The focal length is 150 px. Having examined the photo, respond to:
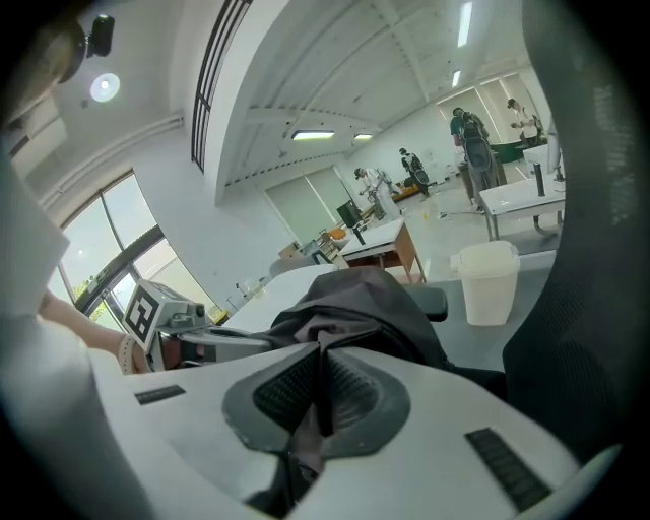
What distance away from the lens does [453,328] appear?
2.273ft

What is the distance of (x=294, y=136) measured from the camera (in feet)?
6.667

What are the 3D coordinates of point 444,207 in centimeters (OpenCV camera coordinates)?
(242.3, -118.9, 255.2)

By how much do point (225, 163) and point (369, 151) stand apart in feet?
16.095

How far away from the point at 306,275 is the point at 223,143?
2.028 metres

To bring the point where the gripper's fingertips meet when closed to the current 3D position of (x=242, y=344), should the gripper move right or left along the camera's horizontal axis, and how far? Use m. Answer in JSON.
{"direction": "left", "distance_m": 0.087}

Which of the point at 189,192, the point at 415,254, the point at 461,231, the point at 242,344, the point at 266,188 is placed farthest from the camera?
the point at 266,188

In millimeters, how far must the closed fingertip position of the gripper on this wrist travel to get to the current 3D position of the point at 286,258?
1415

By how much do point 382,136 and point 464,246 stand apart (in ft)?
15.857

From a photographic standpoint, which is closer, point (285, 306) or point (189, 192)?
point (285, 306)

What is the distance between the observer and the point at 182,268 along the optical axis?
232.8 centimetres

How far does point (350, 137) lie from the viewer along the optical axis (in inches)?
157.27

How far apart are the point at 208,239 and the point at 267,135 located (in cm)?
217.3

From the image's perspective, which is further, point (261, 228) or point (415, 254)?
point (261, 228)

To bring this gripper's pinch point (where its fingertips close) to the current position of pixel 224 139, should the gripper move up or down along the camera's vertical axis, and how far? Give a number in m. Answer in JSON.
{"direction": "up", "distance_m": 1.524}

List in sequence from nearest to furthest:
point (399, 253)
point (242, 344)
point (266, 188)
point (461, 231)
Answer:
point (242, 344)
point (399, 253)
point (461, 231)
point (266, 188)

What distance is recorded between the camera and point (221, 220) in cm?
270.9

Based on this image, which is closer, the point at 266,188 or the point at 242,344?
the point at 242,344

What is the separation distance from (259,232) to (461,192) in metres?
4.682

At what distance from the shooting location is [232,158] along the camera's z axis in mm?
2039

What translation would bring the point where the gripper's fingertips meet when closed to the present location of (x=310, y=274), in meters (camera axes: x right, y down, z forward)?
(-0.049, -0.020, 0.465)

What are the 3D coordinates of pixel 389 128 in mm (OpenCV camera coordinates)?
(2084, -4472, 3771)

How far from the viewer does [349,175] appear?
540.6 centimetres

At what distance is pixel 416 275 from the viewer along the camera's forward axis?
146.8 cm

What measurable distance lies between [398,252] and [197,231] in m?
3.323

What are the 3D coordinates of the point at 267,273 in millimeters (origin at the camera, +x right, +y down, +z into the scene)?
(-1253, 168, 3208)

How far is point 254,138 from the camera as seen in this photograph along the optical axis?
6.274 ft
